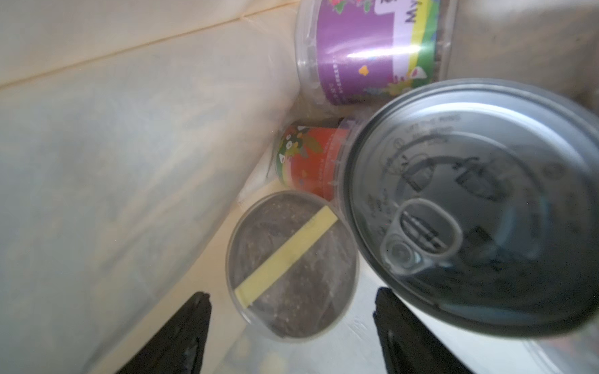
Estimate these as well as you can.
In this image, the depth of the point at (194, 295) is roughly 9.0cm.
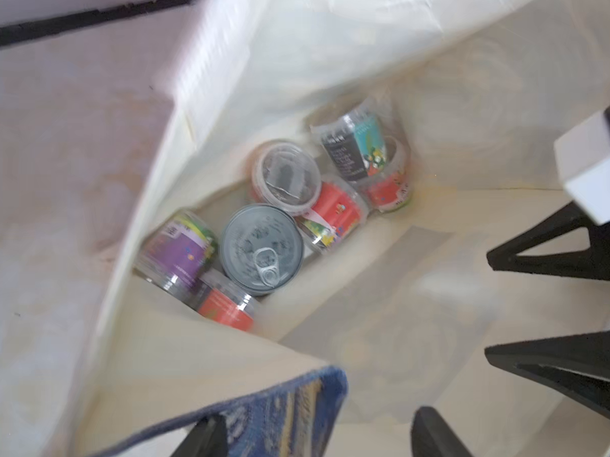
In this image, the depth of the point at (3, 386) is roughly 30.2cm.
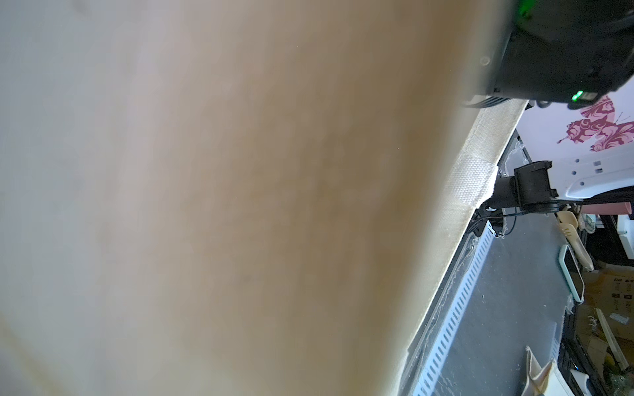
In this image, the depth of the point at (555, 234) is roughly 67.1cm.
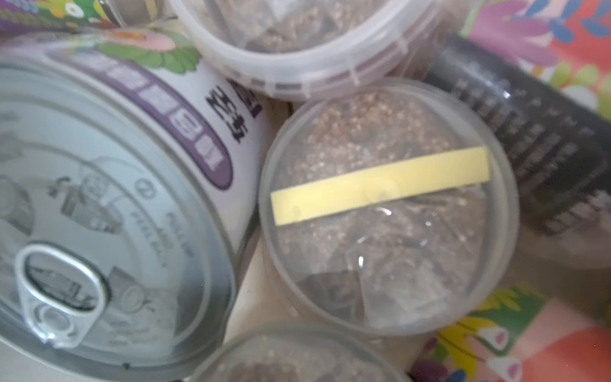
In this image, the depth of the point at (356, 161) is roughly 8.1cm.
